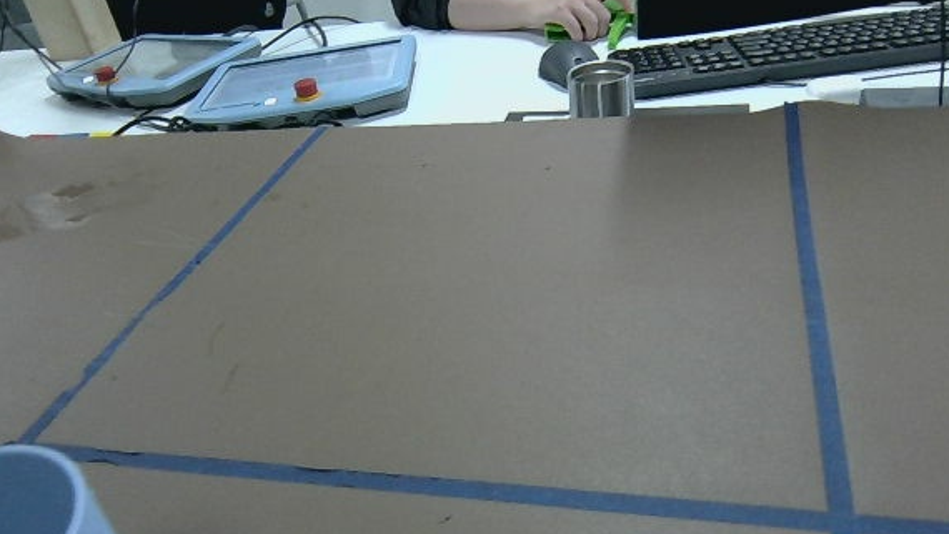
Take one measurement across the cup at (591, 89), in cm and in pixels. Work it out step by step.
True span ≈ 5.6 cm
Opposite edges: (568, 89), (633, 89)
Span in the image = 633 − 568 = 65 px
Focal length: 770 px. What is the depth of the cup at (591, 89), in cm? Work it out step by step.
Depth = focal length × true span ÷ span in the image = 770 × 5.6 ÷ 65 = 66.3 cm
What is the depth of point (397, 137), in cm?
66.8
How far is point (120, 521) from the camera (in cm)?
35.5
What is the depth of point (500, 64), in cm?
107.5
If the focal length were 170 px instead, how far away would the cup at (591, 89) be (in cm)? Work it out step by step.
Depth = focal length × true span ÷ span in the image = 170 × 5.6 ÷ 65 = 14.6 cm
